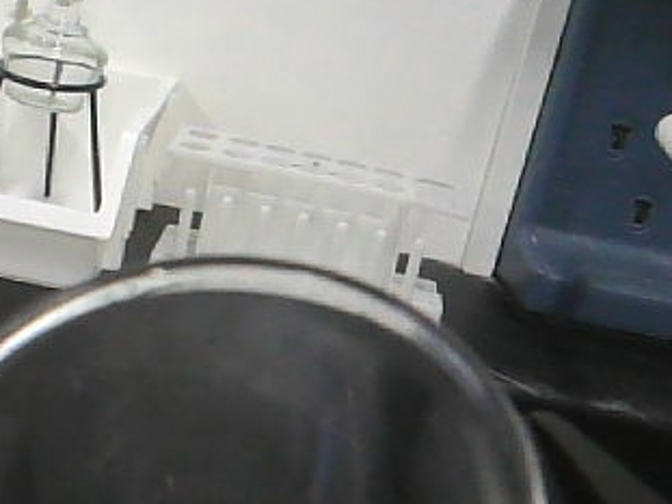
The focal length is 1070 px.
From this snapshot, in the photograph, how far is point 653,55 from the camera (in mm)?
862

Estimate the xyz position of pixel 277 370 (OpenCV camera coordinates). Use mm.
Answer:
(-7, 13, 119)

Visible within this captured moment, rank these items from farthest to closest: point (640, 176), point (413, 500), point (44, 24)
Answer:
point (640, 176), point (44, 24), point (413, 500)

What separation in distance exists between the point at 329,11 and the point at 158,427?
0.793 meters

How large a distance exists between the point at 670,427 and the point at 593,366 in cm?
7.2

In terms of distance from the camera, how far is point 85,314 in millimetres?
114

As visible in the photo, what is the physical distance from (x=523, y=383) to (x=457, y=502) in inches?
26.30

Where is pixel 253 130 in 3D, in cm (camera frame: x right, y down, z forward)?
(-7.1, -10.5, 91.8)

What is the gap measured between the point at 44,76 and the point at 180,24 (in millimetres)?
169

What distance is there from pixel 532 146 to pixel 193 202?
0.967 ft

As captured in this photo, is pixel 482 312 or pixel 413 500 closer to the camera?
pixel 413 500

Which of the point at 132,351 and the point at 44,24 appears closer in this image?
the point at 132,351

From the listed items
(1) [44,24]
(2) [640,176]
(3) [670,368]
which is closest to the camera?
(1) [44,24]

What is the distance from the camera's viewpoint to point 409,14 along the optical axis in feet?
2.889

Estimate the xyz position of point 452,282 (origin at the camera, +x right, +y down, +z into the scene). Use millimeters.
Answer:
(97, 25, 916)

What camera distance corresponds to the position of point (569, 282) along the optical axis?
83.8 centimetres

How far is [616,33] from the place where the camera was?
2.806 ft

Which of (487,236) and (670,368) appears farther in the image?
(487,236)

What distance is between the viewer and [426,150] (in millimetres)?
922

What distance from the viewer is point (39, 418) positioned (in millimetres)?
112

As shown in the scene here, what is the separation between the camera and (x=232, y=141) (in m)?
0.818

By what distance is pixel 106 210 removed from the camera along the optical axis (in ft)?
2.321

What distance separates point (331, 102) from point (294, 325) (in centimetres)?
80.2
